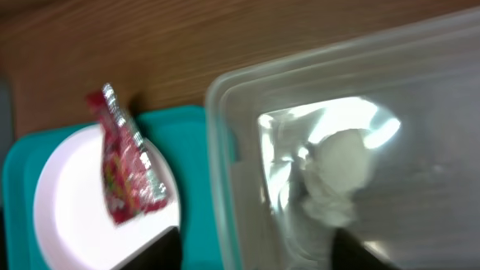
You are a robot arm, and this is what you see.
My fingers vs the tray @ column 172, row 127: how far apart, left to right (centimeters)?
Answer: For the tray @ column 172, row 127: 9.3 centimetres to the left.
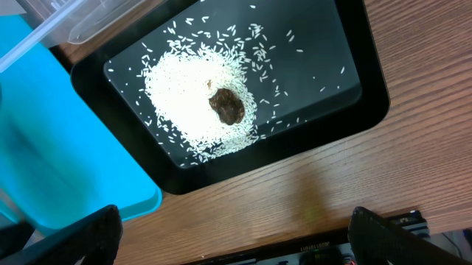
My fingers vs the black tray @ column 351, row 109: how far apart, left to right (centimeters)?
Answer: For the black tray @ column 351, row 109: 12.6 centimetres to the right.
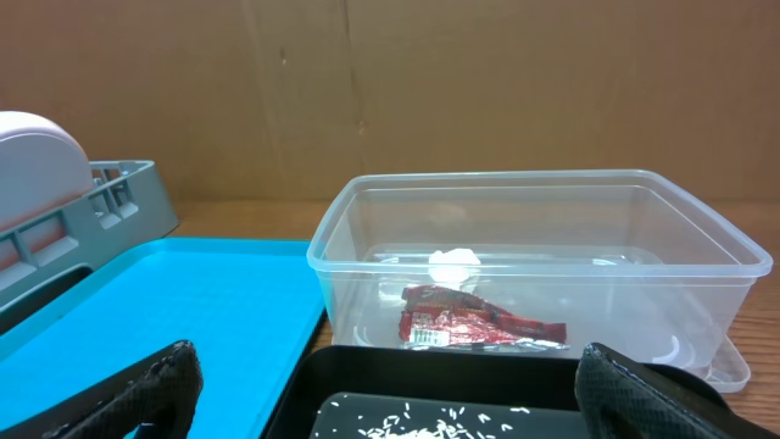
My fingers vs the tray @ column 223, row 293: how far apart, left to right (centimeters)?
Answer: For the tray @ column 223, row 293: 18.4 centimetres to the left.
